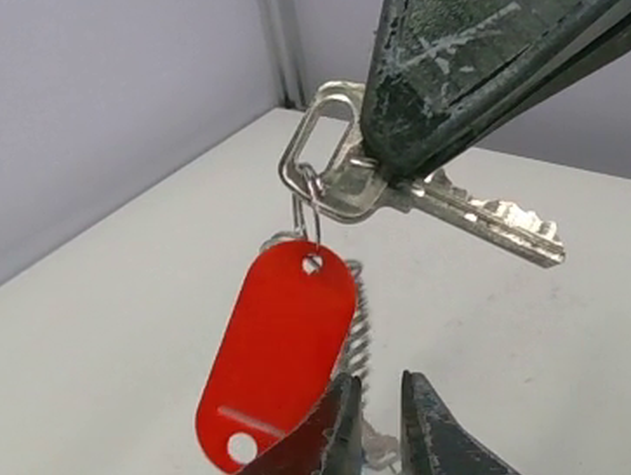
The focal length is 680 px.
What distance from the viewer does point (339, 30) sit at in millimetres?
820

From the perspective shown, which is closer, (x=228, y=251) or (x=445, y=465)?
(x=445, y=465)

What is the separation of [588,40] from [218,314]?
1.508ft

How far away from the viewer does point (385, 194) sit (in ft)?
0.400

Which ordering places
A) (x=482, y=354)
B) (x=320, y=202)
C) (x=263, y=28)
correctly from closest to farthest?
(x=320, y=202)
(x=482, y=354)
(x=263, y=28)

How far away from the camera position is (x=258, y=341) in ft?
0.433

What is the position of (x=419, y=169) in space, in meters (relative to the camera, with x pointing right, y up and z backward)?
(0.018, 0.012, -0.121)

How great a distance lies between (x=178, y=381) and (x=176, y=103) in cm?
37.8

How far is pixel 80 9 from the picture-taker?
0.672 meters

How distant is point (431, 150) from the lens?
0.386 feet

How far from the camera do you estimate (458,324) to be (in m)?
0.492

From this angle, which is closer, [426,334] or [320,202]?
[320,202]

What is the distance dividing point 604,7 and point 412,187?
0.141 feet

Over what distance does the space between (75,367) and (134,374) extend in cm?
5.2

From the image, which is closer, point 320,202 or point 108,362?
point 320,202

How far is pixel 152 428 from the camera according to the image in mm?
462

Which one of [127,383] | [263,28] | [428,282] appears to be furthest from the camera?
[263,28]

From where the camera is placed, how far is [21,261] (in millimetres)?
672

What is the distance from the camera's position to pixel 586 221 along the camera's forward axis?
0.566m

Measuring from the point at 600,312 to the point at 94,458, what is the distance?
0.365 meters

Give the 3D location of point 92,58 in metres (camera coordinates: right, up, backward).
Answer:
(-0.210, 0.169, -0.690)

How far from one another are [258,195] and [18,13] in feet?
0.839

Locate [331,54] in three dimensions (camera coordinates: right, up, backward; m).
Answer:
(0.021, 0.218, -0.847)
